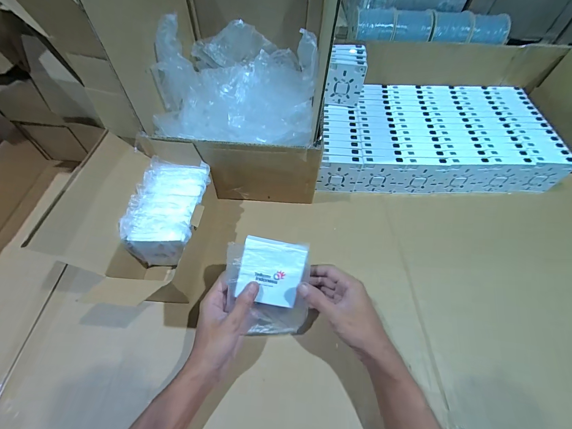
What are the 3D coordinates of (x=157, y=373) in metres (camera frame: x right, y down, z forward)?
(-0.179, 0.222, 0.363)

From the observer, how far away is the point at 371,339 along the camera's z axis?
0.306m

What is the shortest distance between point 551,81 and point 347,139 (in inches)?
21.75

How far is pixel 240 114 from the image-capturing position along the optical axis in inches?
19.60

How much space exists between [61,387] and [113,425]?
0.303ft

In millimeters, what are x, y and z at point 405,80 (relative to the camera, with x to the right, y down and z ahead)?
(301, -338, 656)

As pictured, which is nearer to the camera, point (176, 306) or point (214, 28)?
point (176, 306)

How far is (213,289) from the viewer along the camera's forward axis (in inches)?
14.34

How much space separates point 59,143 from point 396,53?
802 mm

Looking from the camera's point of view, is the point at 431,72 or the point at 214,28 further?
the point at 431,72

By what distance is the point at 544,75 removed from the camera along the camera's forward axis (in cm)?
64.0

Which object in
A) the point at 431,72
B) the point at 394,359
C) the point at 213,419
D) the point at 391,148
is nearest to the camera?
the point at 394,359

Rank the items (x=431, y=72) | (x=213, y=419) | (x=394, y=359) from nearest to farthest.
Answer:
1. (x=394, y=359)
2. (x=213, y=419)
3. (x=431, y=72)

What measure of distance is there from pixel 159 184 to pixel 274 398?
364 mm

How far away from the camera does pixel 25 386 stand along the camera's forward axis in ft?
1.128

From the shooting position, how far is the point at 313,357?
36.7 centimetres

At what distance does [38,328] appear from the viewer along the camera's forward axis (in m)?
0.388

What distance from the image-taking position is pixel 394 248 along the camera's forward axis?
0.491 m

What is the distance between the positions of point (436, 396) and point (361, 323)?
0.175 meters

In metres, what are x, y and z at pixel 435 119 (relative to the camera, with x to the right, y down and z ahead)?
(0.337, -0.214, 0.585)

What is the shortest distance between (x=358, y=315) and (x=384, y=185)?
32.4 centimetres

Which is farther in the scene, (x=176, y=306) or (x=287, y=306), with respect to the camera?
(x=176, y=306)

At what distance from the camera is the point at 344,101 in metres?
0.591
